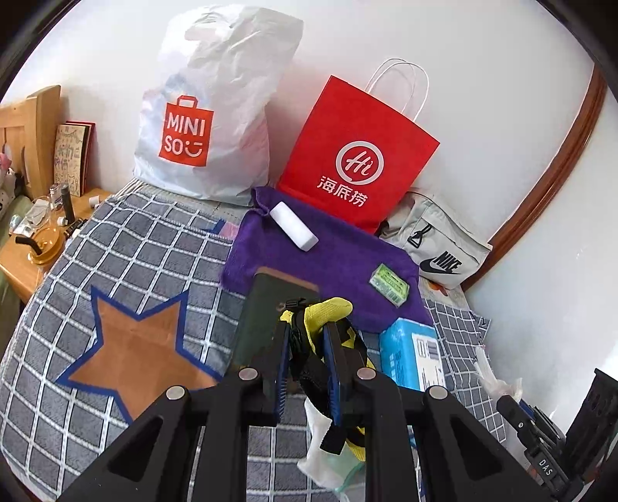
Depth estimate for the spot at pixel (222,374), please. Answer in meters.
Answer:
0.224 metres
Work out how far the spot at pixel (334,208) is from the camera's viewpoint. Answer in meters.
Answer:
0.453 metres
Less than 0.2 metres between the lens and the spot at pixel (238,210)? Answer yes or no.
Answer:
no
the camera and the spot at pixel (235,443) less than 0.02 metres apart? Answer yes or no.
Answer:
no
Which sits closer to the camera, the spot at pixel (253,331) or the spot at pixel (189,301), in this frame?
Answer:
the spot at pixel (253,331)
